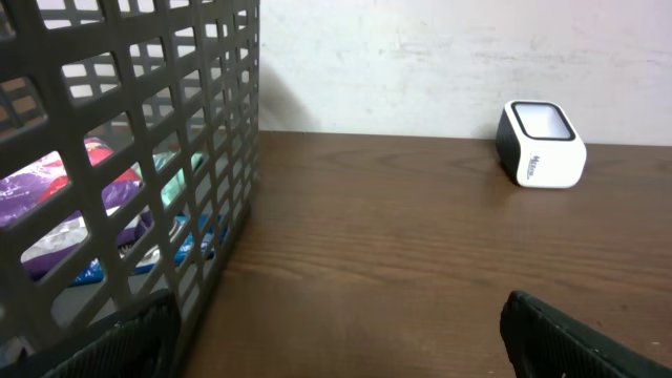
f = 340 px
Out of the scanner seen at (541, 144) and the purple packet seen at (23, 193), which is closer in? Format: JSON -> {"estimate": "purple packet"}
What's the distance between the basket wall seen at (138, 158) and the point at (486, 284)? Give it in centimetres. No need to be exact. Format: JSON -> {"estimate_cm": 30}
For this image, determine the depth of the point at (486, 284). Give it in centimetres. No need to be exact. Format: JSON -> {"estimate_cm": 32}
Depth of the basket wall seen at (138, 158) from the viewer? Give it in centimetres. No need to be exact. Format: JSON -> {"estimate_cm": 15}
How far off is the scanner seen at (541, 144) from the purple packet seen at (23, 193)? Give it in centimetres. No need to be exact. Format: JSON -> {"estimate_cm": 52}
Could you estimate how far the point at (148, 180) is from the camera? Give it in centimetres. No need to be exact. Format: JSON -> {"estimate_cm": 17}
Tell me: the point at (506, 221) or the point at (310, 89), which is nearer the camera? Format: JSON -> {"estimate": "point at (506, 221)"}
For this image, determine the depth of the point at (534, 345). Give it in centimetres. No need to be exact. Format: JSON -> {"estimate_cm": 8}
